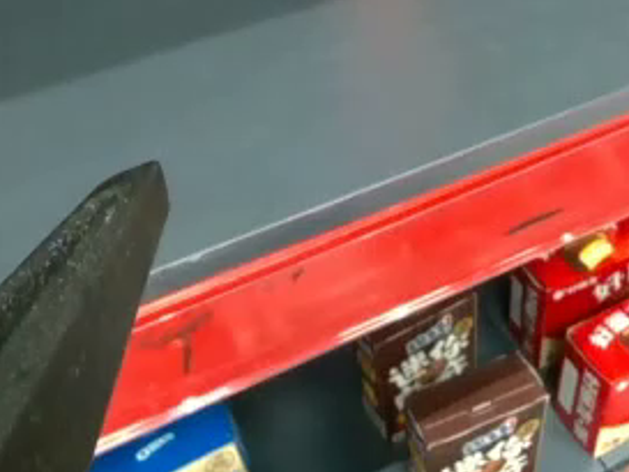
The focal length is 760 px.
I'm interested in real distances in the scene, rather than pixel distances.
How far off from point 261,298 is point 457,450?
295mm

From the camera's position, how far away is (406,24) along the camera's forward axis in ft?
1.128

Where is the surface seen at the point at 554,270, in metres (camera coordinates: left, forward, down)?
(-0.194, 0.610, 0.029)

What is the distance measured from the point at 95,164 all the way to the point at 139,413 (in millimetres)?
98

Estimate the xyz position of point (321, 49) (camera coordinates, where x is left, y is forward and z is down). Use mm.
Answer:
(-3, 337, -81)

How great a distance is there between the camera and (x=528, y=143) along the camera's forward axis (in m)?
0.283

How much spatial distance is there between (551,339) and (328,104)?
0.418 m

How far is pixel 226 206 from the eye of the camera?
0.274 m

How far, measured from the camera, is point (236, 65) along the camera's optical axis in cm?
33.6

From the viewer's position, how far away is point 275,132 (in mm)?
301

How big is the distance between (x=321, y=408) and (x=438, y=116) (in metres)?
0.434

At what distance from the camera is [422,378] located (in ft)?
1.987

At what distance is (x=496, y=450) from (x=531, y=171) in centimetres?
30.4

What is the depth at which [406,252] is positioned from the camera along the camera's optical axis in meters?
0.274

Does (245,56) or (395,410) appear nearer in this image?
(245,56)

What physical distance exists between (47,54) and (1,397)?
30.9cm

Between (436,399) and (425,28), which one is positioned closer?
(425,28)

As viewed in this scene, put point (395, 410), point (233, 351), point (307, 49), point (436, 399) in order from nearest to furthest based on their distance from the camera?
point (233, 351), point (307, 49), point (436, 399), point (395, 410)

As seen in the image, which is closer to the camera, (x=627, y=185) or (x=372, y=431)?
(x=627, y=185)

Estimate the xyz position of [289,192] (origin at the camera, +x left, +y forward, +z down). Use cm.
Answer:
(0.9, 27.6, -1.5)

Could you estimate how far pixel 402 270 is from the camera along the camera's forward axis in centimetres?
27.5

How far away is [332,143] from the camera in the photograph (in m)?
0.292

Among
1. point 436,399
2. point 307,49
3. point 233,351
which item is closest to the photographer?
point 233,351
